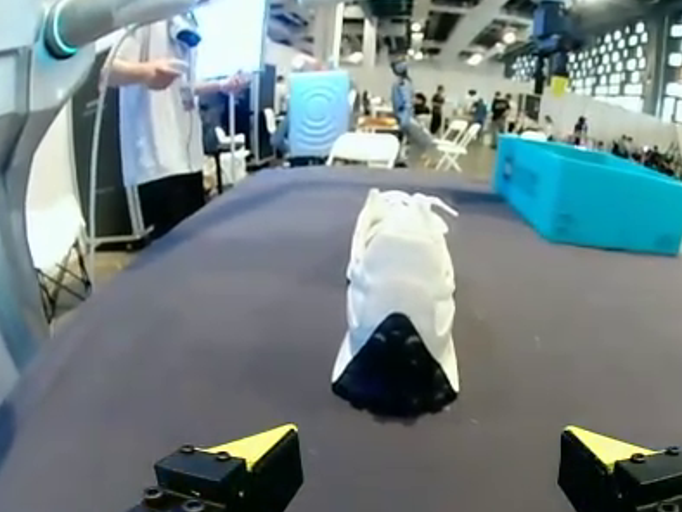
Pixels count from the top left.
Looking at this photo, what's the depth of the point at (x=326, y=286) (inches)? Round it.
16
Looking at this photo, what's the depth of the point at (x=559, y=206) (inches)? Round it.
19
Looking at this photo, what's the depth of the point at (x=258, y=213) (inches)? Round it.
26
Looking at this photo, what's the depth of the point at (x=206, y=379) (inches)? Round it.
11
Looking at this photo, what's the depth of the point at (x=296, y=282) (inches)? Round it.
16
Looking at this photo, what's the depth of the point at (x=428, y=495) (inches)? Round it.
7
